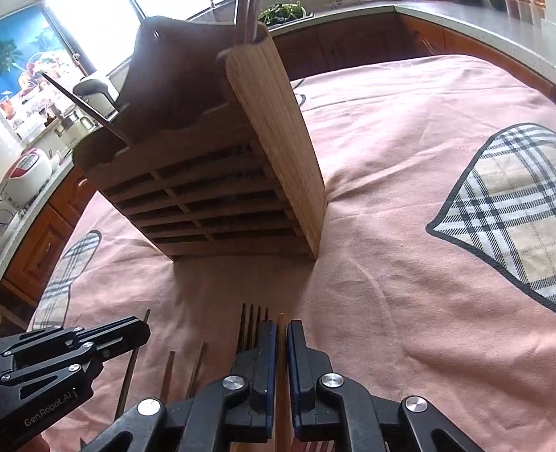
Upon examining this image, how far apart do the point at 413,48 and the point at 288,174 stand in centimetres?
105.7

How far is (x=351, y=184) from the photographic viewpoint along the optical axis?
0.214 meters

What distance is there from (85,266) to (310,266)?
31.0 centimetres

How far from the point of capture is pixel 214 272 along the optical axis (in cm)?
20.7

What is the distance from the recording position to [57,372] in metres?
0.089

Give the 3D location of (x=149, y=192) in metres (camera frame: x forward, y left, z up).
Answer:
(0.167, 0.084, 0.024)

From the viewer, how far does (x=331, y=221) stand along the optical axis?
19.9 cm

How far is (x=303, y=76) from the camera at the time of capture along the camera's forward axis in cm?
110.4

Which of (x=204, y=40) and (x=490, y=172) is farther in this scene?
(x=490, y=172)

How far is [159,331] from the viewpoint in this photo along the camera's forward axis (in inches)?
7.38

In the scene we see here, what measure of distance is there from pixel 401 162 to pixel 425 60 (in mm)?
306

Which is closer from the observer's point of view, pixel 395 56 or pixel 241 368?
pixel 241 368

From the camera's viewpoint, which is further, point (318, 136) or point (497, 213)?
point (318, 136)

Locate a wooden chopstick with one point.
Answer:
(282, 397)

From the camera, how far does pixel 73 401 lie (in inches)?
3.08

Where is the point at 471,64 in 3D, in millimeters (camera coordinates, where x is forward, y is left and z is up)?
(295, -299, 266)

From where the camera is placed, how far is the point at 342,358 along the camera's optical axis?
13.0cm

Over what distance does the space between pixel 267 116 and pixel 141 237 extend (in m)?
0.227
